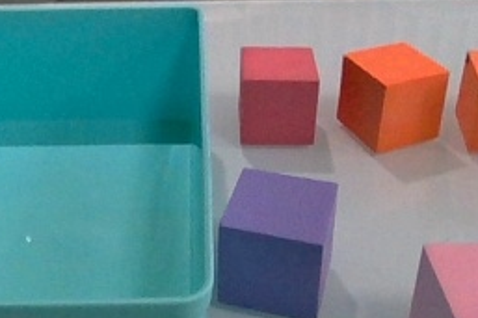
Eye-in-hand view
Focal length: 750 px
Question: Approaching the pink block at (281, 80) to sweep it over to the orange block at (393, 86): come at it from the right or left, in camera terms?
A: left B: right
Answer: A: left

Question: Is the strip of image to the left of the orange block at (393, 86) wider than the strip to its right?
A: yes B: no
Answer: A: yes

